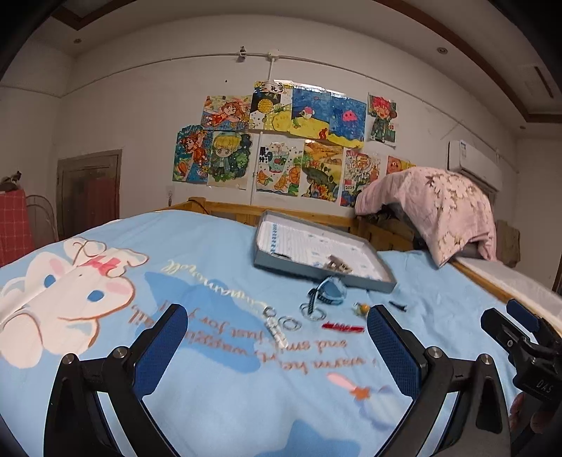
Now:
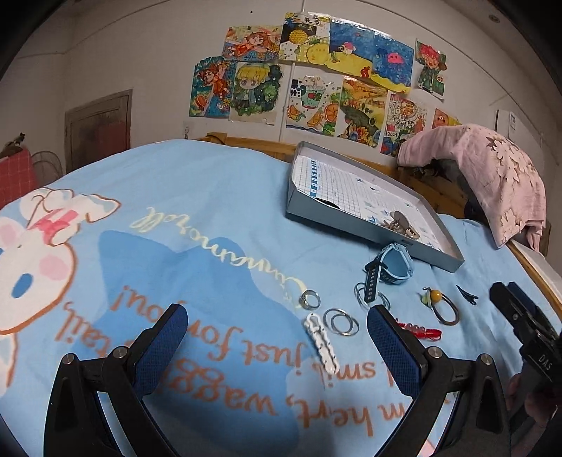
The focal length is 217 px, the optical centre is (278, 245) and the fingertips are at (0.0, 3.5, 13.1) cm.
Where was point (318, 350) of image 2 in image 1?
[274, 336]
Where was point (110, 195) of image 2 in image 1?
[138, 251]
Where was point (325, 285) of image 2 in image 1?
[279, 305]
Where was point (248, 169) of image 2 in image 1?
[227, 234]
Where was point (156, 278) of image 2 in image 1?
[182, 298]
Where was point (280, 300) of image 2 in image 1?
[250, 311]
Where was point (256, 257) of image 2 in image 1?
[236, 290]
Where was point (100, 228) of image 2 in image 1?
[142, 270]
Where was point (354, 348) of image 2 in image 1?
[297, 336]
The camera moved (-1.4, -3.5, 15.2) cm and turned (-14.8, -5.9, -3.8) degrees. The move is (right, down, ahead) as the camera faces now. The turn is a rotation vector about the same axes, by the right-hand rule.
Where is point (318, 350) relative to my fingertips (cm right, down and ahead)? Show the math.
Same point in image 1: (274, 336)
Lens distortion: large, but it mostly cancels out here
Without the rotation = (274, 336) rotated by (14.8, 5.9, 3.8) degrees = (292, 276)
Parallax in y = 276 - 350 = -74 px
Pixels from centre = 276 - 245 = 31 px
Depth = (focal length · move down - pixels from centre · move ahead) / parallax = (217 · (-3.5) - 31 · 15.2) / (-74) = (-759.5 - 471.2) / (-74) = -1230.7 / (-74) = 16.6 cm
Right of the camera ≈ 3.4 cm
Down from the camera ≈ 8.9 cm
From the fingertips = (right, down, depth) - fingertips = (3.4, 8.9, 16.6) - (0.0, 3.5, 13.1) = (3.4, 5.4, 3.5) cm
Would closing now pinch that exact spot? no
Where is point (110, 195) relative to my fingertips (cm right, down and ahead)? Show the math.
Same point in image 1: (138, 251)
Lens distortion: too large to triangulate
Depth by eye ≈ 20.5 cm
Right of the camera ≈ -21.0 cm
Down from the camera ≈ -6.1 cm
From the fingertips = (right, down, depth) - fingertips = (-21.0, -6.1, 20.5) - (0.0, 3.5, 13.1) = (-21.0, -9.6, 7.4) cm
Would closing now pinch that exact spot? no
